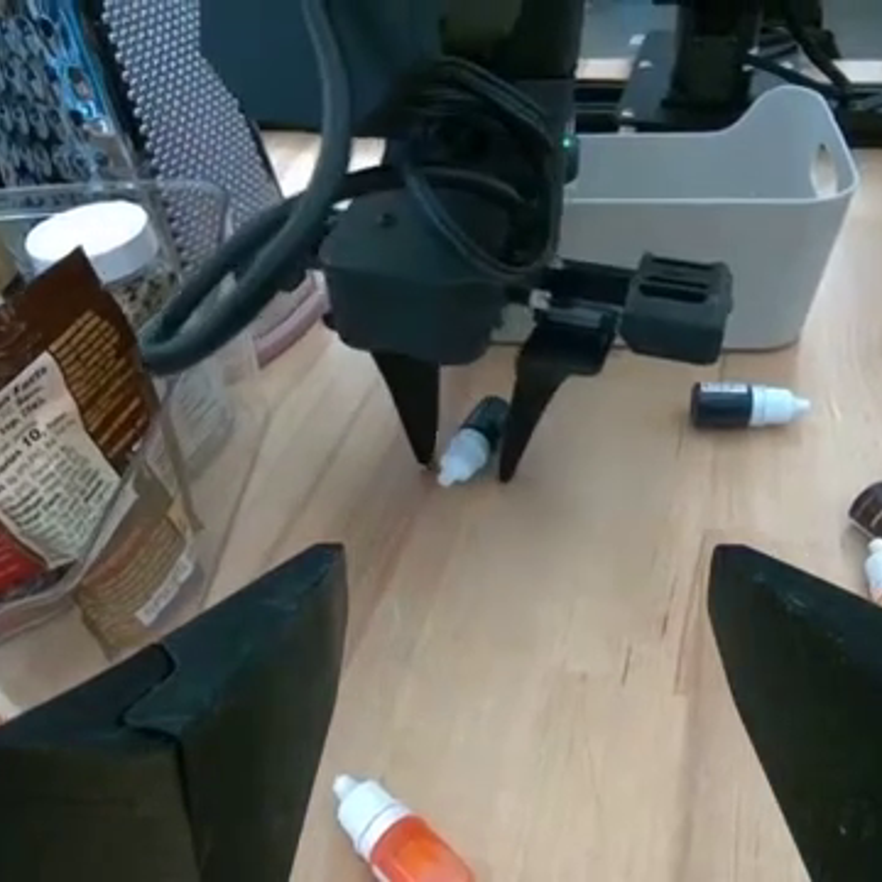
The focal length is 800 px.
Q1. In this gripper-camera shot, is the grey plastic bin at (714, 207) positioned more than 60cm from the fingertips, measured point to point?
A1. No

Q2. Pretend the robot grabs the grey plastic bin at (714, 207) and brings it to the orange-bodied dropper bottle at (403, 841). Does the gripper carry it left or right in the frame?
A2. Left

Q3. Gripper should avoid the orange-bodied dropper bottle at (403, 841). Up or down in the image?
A3. Up

